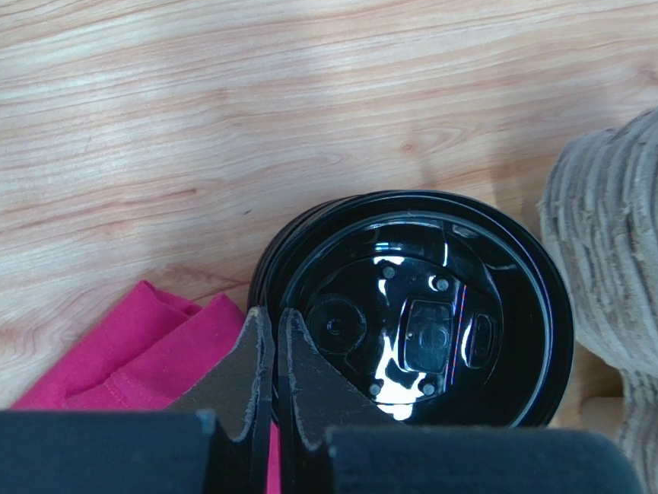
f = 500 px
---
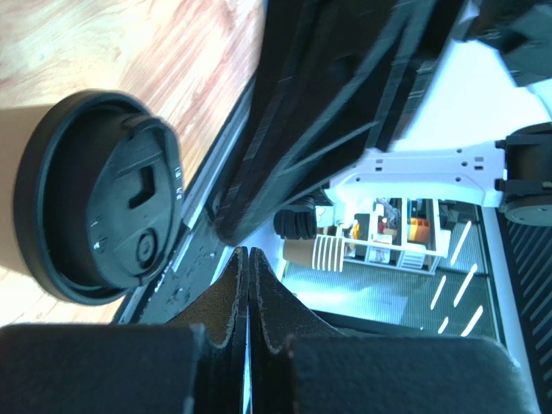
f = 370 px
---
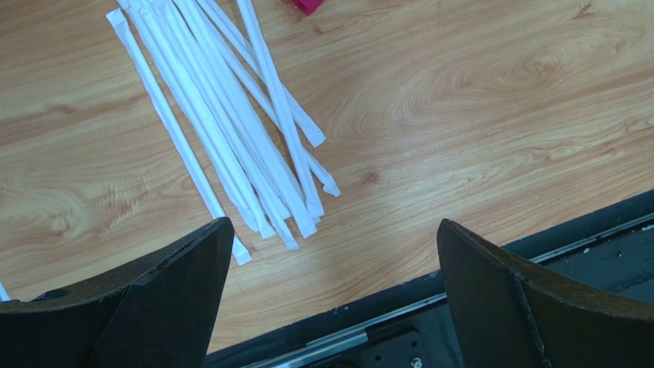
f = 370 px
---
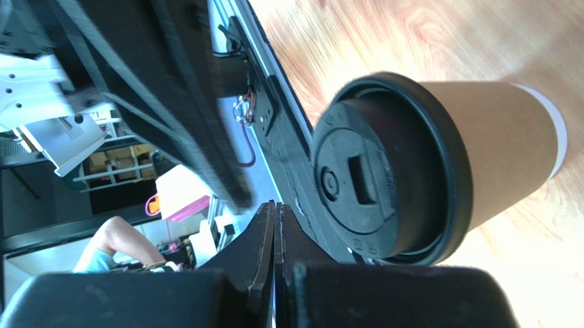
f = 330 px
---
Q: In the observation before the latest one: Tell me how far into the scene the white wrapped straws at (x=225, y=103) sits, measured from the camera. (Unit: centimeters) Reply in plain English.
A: 31.7 cm.
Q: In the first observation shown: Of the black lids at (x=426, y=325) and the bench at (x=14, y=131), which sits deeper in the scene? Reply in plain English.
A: The bench is the farther one.
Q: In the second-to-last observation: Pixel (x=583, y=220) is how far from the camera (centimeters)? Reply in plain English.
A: Depth: 38.9 cm.
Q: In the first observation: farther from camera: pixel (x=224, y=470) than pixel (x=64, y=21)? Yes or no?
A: no
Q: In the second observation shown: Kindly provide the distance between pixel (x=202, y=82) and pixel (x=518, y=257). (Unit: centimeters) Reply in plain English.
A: My estimate is 465.8 cm.
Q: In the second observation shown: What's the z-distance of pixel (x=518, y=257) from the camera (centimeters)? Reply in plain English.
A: Depth: 416.9 cm.
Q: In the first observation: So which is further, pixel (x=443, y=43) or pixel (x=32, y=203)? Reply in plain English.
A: The farther one is pixel (x=443, y=43).
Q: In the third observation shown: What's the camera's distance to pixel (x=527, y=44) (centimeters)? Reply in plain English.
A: It's roughly 34.6 cm from the lens.
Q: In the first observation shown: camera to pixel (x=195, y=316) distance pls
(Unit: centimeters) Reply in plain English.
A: I'd say 18.1 cm.
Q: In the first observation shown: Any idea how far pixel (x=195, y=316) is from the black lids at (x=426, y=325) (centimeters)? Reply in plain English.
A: Estimated: 8.3 cm.
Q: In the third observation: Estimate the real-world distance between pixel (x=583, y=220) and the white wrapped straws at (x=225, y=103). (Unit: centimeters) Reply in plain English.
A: About 39.0 cm apart.
